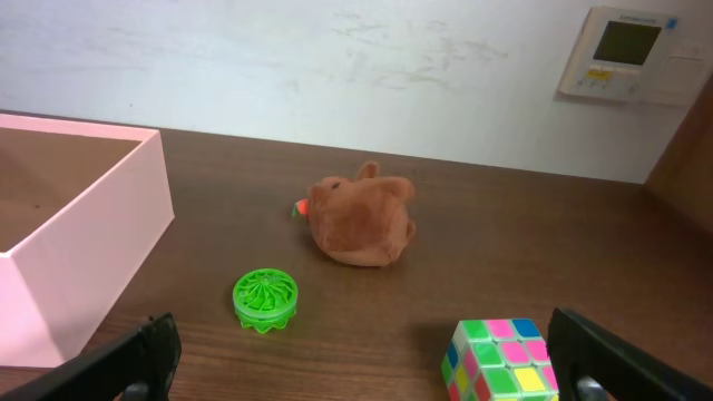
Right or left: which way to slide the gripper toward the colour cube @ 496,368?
Right.

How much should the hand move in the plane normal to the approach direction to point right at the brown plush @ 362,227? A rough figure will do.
Right by 1 centimetre; down by 9 centimetres.

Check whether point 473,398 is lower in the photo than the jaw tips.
Yes.

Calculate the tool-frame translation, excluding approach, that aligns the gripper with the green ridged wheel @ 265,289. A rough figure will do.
Left by 7 centimetres; down by 12 centimetres.

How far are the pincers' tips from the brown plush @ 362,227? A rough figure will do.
Roughly 25 centimetres.

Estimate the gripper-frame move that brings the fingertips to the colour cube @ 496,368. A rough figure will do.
Right by 9 centimetres; down by 12 centimetres; forward by 9 centimetres.

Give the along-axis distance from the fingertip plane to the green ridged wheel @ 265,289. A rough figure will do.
Roughly 17 centimetres.

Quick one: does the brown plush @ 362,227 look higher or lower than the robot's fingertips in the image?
The brown plush @ 362,227 is higher in the image.

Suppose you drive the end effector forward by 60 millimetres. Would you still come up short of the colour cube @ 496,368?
Yes.

